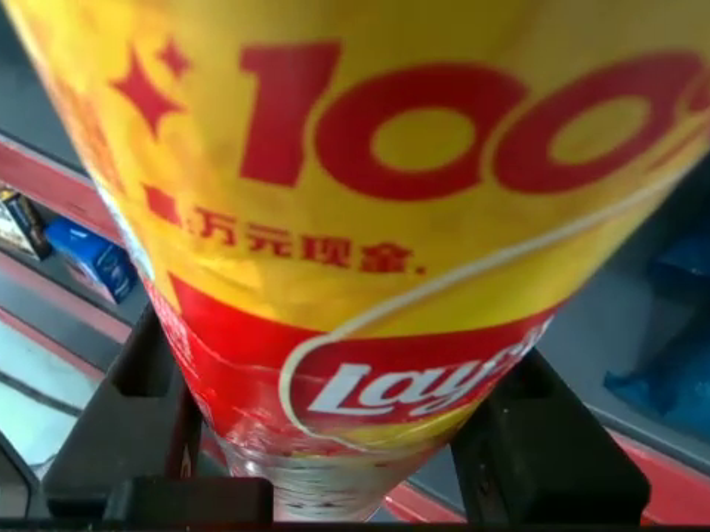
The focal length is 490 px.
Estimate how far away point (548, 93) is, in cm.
3.5
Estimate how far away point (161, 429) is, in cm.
7.9
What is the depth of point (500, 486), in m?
0.079
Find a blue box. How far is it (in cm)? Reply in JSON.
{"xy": [96, 259], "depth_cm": 68.6}
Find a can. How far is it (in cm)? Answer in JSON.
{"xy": [379, 164], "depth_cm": 3.9}
